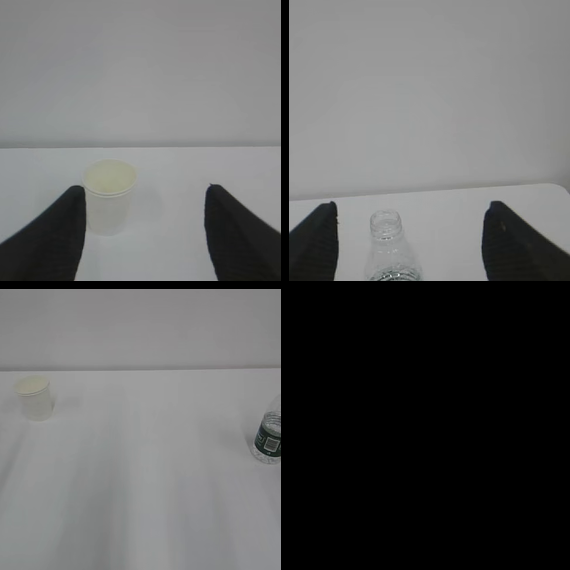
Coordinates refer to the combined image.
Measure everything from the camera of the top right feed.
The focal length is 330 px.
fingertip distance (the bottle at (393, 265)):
22.0 cm
